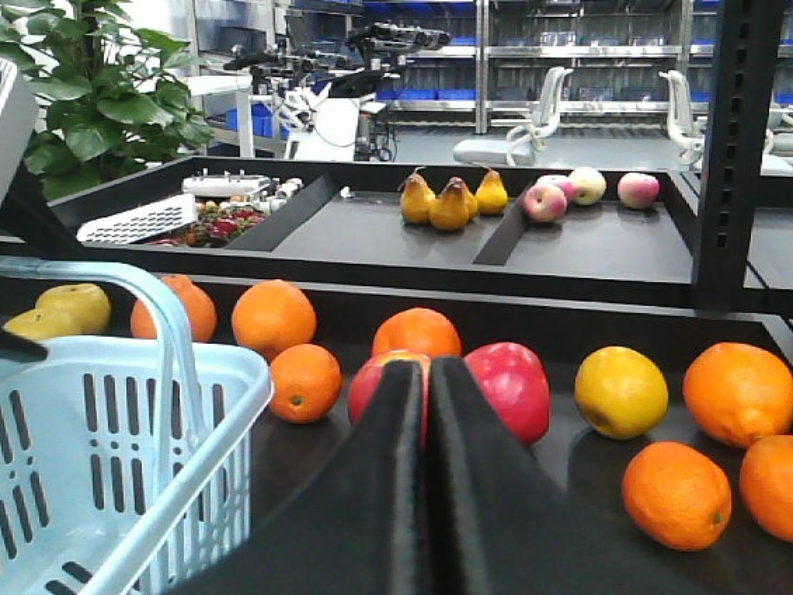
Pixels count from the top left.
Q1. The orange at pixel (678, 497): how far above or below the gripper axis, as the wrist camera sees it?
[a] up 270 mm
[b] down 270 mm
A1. b

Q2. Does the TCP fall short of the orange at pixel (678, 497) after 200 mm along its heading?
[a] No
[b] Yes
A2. b

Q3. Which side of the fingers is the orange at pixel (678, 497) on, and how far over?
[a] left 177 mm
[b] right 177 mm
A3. b

